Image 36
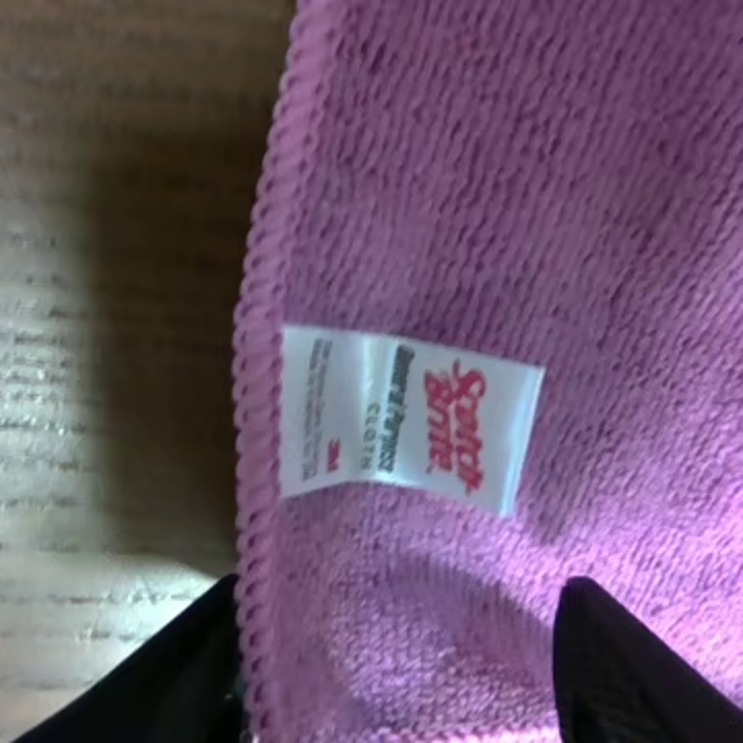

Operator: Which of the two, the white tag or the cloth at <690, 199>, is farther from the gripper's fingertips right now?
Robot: The cloth
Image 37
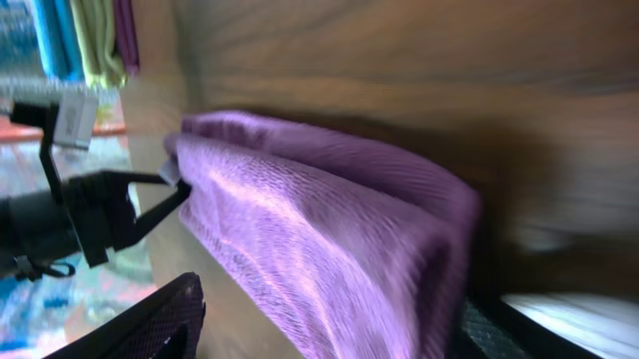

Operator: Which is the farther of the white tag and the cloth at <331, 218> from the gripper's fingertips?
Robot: The white tag
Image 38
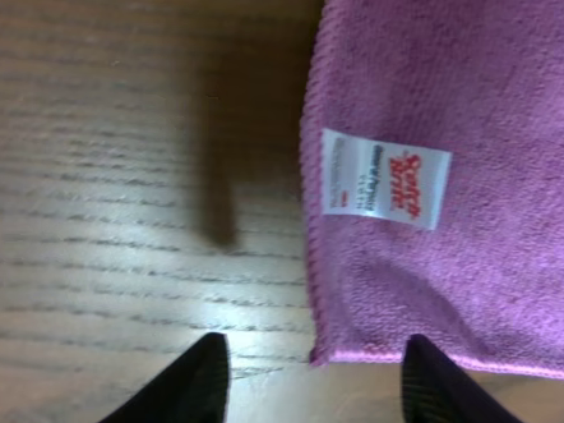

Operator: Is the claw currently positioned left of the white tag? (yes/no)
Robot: Yes
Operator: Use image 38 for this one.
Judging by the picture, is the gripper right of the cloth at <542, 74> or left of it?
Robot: Left
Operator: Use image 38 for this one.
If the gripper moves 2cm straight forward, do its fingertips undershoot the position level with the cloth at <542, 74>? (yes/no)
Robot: Yes
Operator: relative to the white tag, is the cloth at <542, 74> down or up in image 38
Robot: Up
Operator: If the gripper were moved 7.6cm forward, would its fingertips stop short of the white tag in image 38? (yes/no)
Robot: No
